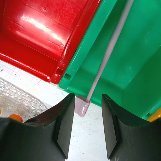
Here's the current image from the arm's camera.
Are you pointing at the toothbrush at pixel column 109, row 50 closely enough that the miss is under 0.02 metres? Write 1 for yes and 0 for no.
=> 0
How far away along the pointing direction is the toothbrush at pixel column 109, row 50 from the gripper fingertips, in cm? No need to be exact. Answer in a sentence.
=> The fingertips would draw even with the toothbrush at pixel column 109, row 50 after a forward move of 6 centimetres.
